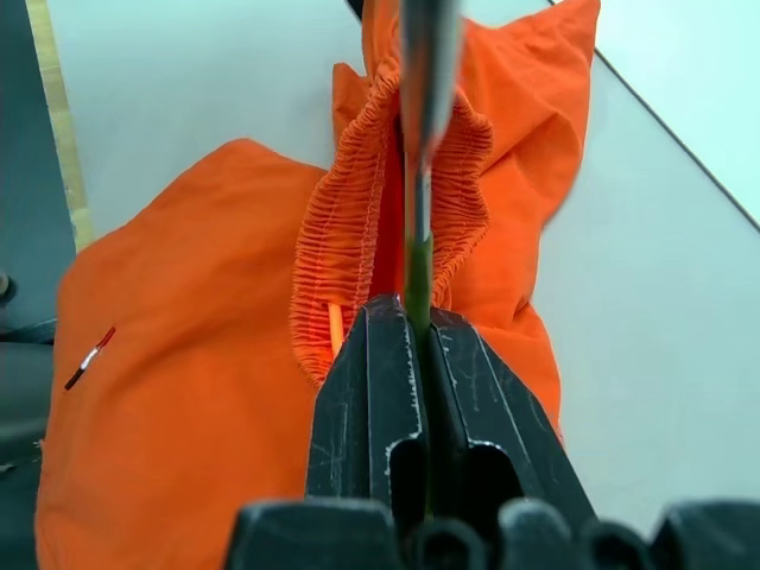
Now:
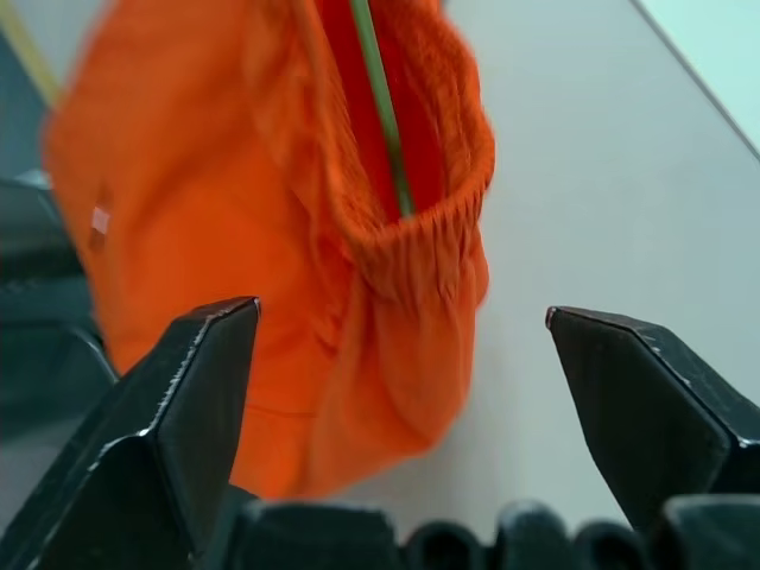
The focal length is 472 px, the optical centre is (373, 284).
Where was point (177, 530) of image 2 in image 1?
on the gripper
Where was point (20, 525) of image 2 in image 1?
on the gripper
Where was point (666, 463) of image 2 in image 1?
on the gripper
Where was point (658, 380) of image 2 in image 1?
on the gripper
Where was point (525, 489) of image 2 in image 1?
out of view
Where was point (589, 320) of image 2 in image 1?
on the gripper
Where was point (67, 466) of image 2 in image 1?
on the gripper
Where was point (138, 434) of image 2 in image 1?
on the gripper
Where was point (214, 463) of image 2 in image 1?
on the gripper
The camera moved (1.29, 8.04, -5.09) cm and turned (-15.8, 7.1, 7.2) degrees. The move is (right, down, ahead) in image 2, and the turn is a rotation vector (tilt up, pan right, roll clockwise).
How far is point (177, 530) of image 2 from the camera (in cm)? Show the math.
Same point in image 1: it moves with the camera, so can't triangulate
Depth ≈ 6.3 cm
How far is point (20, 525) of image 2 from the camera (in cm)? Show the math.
Same point in image 1: it moves with the camera, so can't triangulate
Depth ≈ 5.0 cm
